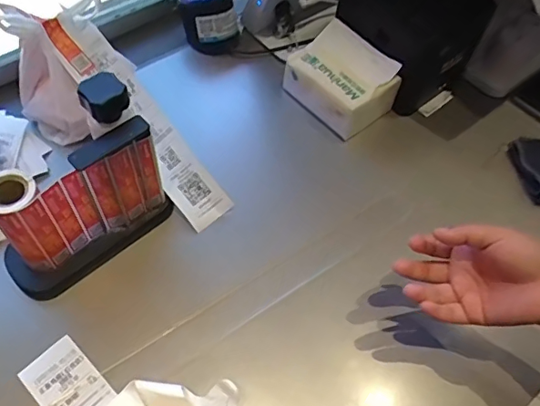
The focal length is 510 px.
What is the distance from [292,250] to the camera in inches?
24.69

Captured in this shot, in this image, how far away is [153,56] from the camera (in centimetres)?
78.0

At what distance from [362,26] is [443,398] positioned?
0.447m

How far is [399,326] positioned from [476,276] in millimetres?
110

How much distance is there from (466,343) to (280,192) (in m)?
0.335

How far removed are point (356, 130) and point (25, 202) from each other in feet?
1.290

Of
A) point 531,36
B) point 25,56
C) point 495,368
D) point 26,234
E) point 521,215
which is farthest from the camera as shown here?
point 521,215

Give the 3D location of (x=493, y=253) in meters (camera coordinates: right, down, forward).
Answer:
(0.183, 0.041, 0.422)

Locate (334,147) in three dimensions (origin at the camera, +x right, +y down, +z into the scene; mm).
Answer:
(83, -72, 659)

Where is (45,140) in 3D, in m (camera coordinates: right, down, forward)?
(-0.275, -0.077, 0.619)

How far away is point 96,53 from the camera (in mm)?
565

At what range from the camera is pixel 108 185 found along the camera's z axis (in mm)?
479

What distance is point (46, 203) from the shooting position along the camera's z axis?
44.2 cm

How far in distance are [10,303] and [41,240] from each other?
0.088 m

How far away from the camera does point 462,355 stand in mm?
515

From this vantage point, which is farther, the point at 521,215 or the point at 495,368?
the point at 521,215

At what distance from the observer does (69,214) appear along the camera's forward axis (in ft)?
1.561

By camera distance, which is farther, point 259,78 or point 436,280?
point 259,78

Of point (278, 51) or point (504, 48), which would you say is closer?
point (504, 48)

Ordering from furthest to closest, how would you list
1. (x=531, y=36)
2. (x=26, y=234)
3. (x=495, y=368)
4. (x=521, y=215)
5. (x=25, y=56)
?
(x=521, y=215) → (x=531, y=36) → (x=25, y=56) → (x=495, y=368) → (x=26, y=234)

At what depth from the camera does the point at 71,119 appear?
1.894ft

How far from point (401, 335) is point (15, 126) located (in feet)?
1.642

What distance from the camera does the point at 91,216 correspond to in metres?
0.502
